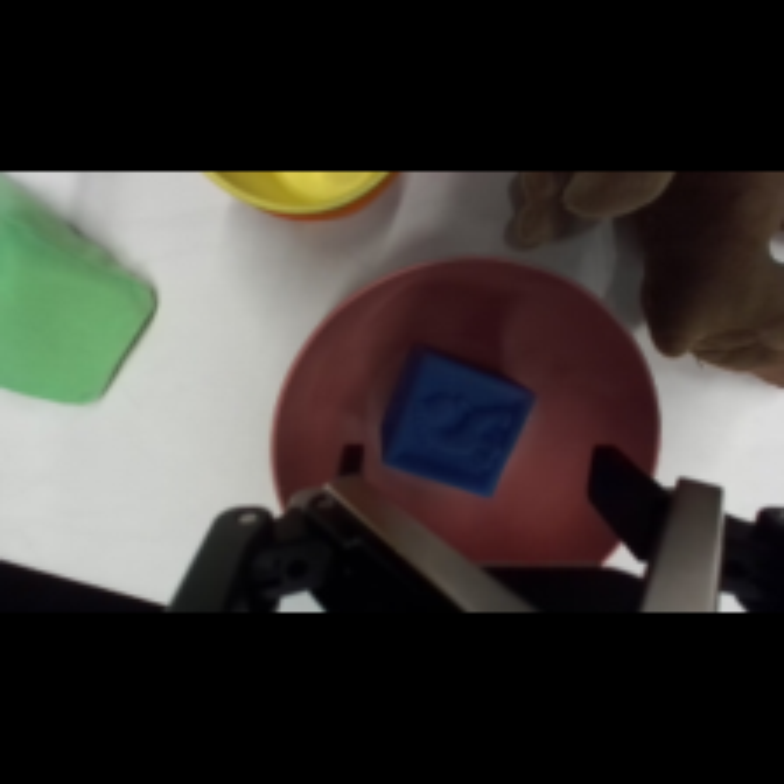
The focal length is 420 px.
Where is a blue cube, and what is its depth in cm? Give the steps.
Pixel: (456, 421)
Edges: (432, 479), (475, 364)
Apparent size = √((475 − 432)² + (479 − 364)²) = 123 px
Real size ≈ 6.3 cm
Distance = focal length × real size ÷ apparent size = 420 × 6.3 ÷ 123 = 21.5 cm
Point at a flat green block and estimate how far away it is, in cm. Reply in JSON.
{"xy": [68, 320], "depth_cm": 20.2}
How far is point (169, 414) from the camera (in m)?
0.244
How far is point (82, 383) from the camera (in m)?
0.223
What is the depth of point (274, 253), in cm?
22.5
